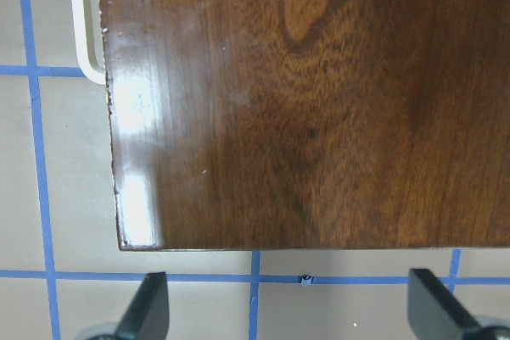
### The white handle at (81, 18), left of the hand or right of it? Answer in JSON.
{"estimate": "left"}

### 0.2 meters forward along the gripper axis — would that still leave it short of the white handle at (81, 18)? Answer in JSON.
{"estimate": false}

